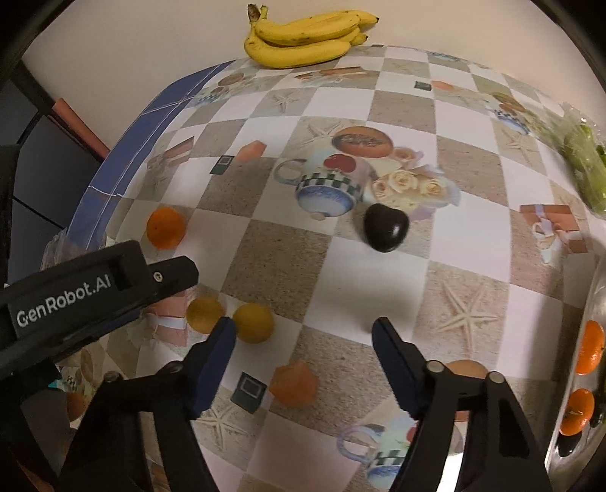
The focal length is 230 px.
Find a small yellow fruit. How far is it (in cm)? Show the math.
Pixel: (253, 320)
Edges: (248, 303), (260, 342)
Size in pixels = √((260 − 248)² + (342 − 303)²) = 41 px
Physical size ≈ 2.5 cm
Depth = focal length × physical size / size in pixels = 230 × 2.5 / 41 = 14.0 cm
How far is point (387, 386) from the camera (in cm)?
11.4
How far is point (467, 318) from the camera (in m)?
0.114
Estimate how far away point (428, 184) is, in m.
0.147
